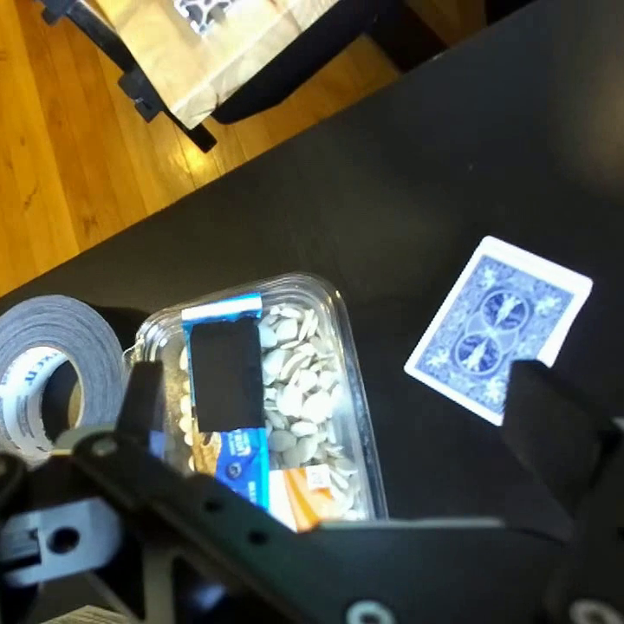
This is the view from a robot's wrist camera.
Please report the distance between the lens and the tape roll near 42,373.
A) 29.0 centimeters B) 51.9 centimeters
B)
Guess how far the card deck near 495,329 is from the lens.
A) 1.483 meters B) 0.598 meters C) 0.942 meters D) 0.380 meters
D)
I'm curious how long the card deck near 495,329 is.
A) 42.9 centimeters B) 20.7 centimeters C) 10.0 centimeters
C)
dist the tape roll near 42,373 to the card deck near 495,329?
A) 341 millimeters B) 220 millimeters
A)
